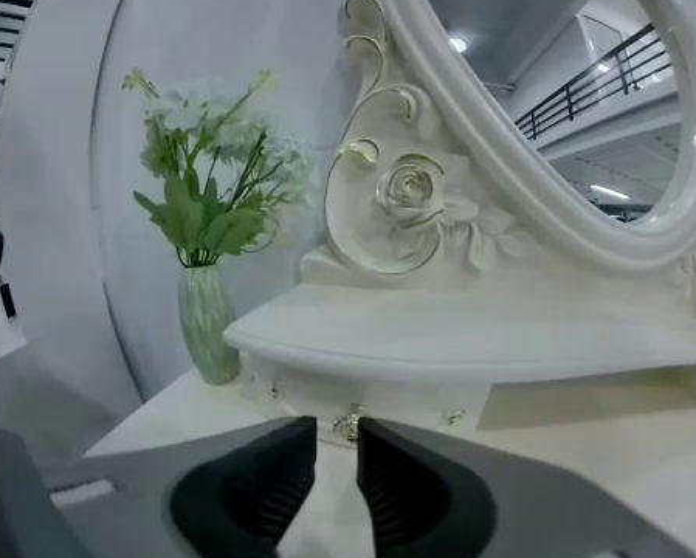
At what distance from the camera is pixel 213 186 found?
187 millimetres

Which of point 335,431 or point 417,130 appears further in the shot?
point 417,130

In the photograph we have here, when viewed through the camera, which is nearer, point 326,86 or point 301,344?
point 301,344

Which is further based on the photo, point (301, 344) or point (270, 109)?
point (270, 109)

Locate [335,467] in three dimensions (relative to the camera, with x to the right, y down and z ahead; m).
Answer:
(-0.008, 0.131, 0.133)

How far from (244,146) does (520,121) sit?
0.931 feet

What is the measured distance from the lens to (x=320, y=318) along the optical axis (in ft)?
0.559

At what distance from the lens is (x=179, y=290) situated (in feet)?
0.641

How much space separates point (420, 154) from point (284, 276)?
0.224 meters

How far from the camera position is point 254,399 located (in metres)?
0.201

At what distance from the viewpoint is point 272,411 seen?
0.561ft

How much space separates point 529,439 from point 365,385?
0.493 feet

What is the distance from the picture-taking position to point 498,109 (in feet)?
0.575

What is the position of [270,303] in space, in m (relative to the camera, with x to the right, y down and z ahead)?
(-0.069, 0.021, 0.202)

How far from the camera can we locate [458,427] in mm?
141

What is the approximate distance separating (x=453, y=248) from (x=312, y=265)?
0.150 metres

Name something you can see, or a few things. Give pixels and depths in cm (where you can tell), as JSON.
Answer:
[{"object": "shut drawer", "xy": [417, 400], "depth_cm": 13.7}, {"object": "counter", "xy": [662, 473]}]

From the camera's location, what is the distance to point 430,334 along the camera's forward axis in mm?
144
